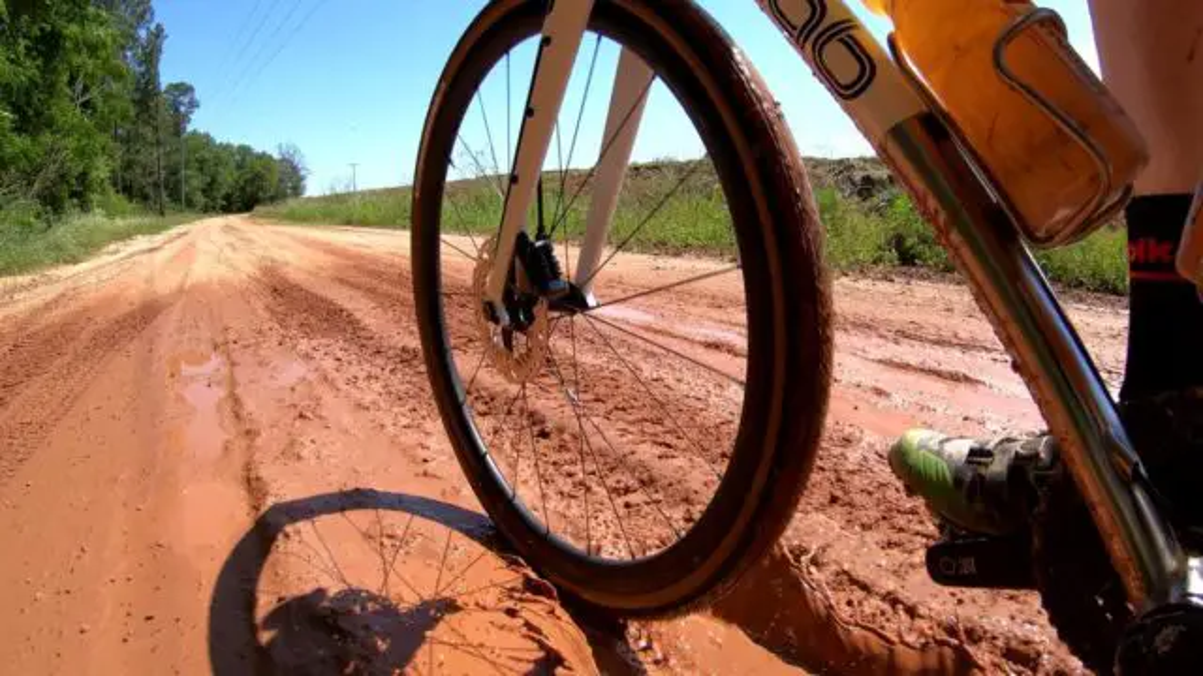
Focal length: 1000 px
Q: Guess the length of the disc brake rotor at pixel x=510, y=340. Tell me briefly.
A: I'd put the disc brake rotor at pixel x=510, y=340 at 14.0cm.
